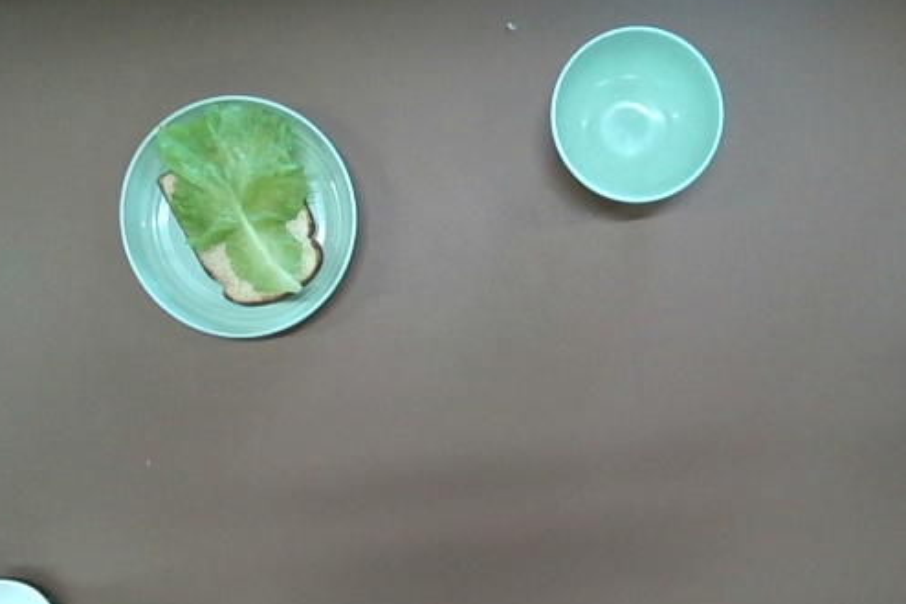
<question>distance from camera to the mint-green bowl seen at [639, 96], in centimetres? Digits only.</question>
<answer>58.4</answer>
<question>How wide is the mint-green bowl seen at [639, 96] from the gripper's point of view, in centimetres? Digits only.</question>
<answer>13.3</answer>
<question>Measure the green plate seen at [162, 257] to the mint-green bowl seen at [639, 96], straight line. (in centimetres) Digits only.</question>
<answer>42.3</answer>
